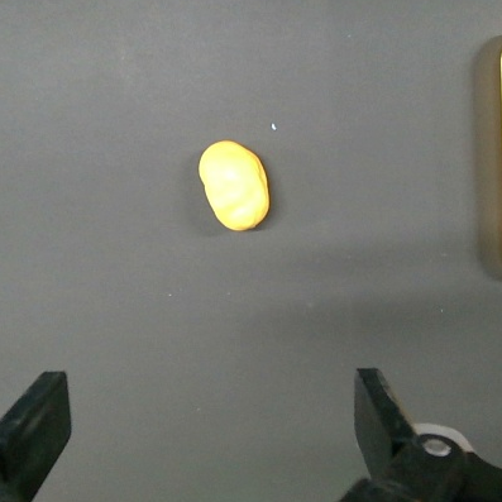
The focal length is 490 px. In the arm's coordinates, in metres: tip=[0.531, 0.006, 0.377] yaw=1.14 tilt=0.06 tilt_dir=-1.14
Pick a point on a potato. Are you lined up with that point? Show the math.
Potato: at (234, 187)
Going straight down, the gripper lands at: (248, 231)
Gap right in the image ≈ -0.012 m
Gap up in the image ≈ 0.046 m
Image right, in the arm's axes = (cos(yaw), sin(yaw)) = (cos(1.14), sin(1.14)) = (0.418, 0.909)
Image up, in the arm's axes = (-sin(yaw), cos(yaw)) = (-0.909, 0.418)
Move = gap right × image right + gap up × image up = -0.012 × (0.418, 0.909) + 0.046 × (-0.909, 0.418) = (-0.047, 0.008) m
New position = tip + move = (0.531, 0.006) + (-0.047, 0.008) = (0.484, 0.014) m
Distance to move = √((-0.047)² + 0.008²) = 0.048 m
Lined up (within 0.02 m)? 0.048 ≥ 0.02, so no
